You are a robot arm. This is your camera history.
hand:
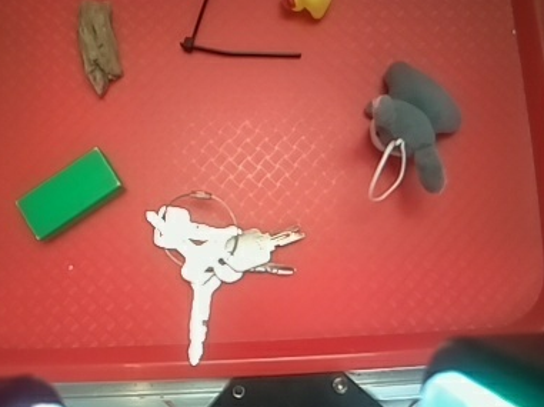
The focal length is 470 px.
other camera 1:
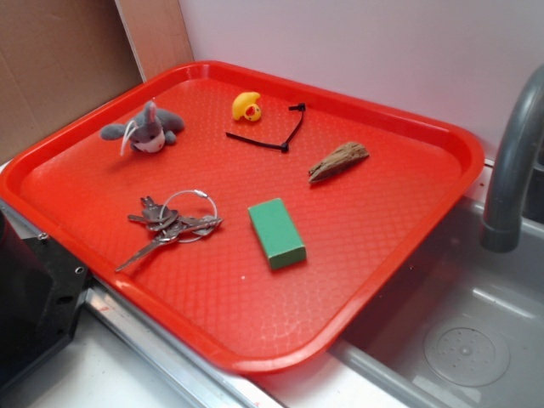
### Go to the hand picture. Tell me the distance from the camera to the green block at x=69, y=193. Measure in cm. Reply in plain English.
The camera is 31.3 centimeters from the green block at x=69, y=193.

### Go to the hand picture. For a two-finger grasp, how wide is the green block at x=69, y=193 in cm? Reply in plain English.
Maybe 3.4 centimeters.

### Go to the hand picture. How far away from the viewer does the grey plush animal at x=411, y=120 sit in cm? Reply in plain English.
It's about 30.3 centimeters away.

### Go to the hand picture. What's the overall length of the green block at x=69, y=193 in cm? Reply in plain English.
Roughly 6.8 centimeters.

